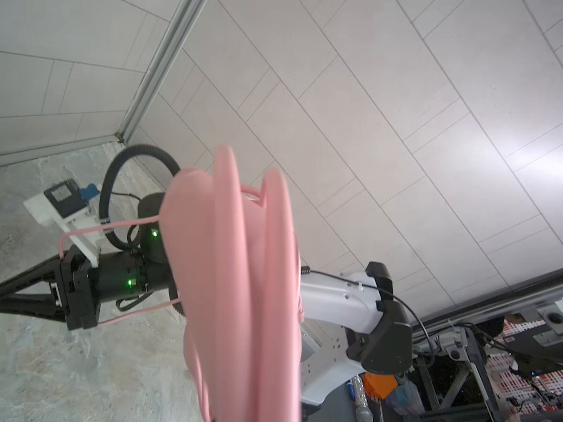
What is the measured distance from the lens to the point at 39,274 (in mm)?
214

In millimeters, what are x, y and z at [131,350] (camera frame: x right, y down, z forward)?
(-281, 245, 396)

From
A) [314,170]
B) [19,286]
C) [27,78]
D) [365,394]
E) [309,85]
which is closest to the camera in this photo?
[19,286]

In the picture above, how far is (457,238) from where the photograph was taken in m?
0.669

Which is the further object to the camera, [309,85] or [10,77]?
[309,85]

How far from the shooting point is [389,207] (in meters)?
0.668

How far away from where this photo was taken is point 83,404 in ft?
1.006

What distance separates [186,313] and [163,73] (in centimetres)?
72.2

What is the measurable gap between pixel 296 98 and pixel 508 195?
52.4 centimetres

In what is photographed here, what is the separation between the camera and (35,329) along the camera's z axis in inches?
12.11

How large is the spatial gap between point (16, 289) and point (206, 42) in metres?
0.608

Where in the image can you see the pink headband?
(232,273)

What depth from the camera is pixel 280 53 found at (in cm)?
57.5

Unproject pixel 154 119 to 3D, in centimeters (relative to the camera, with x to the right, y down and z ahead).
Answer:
(-38.9, -25.9, 68.3)

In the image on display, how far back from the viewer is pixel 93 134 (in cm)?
60.4

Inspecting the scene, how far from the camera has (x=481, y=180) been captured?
0.610 m

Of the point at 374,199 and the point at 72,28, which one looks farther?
the point at 374,199

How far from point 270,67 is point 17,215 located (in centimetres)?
59.8
